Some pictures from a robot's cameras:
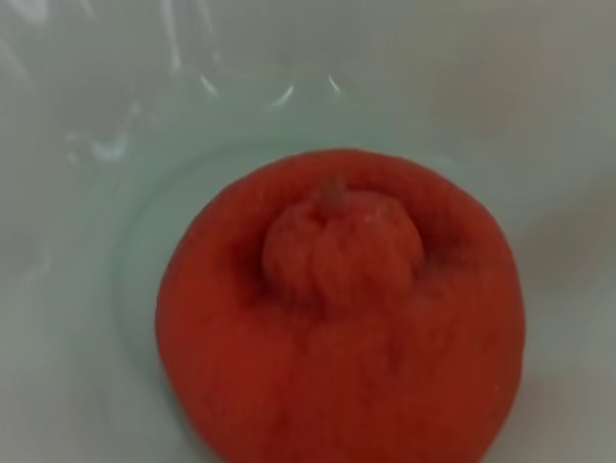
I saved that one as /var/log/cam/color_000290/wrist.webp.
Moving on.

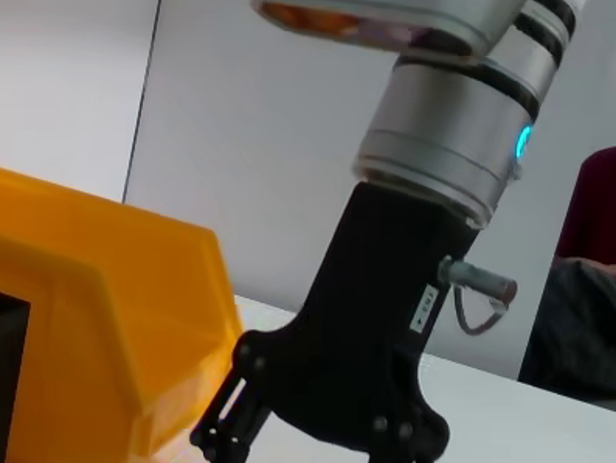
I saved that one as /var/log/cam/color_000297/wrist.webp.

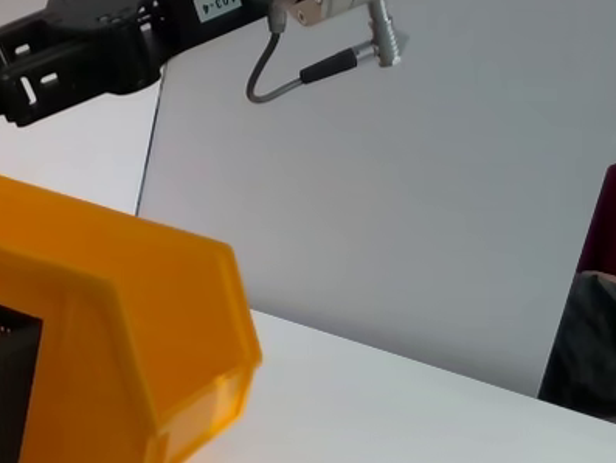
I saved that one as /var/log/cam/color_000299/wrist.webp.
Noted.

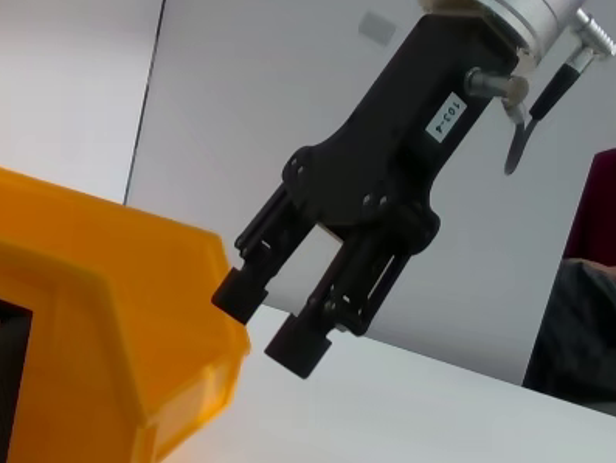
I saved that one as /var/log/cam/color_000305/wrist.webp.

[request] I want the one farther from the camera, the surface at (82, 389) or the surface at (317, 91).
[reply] The surface at (317, 91).
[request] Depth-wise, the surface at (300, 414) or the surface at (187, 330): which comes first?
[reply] The surface at (187, 330).
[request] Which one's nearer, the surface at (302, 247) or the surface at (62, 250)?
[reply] The surface at (62, 250).
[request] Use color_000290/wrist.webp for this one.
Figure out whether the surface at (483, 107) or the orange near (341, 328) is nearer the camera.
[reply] The orange near (341, 328).
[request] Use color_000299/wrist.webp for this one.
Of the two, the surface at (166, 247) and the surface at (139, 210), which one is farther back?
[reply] The surface at (139, 210).
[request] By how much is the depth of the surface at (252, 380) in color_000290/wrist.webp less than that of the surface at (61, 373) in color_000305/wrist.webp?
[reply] 24.7 cm.
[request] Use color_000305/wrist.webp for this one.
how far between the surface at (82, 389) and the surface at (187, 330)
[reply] Around 11.9 cm.
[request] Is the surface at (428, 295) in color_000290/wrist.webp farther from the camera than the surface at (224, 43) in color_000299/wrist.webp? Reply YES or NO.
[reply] NO.
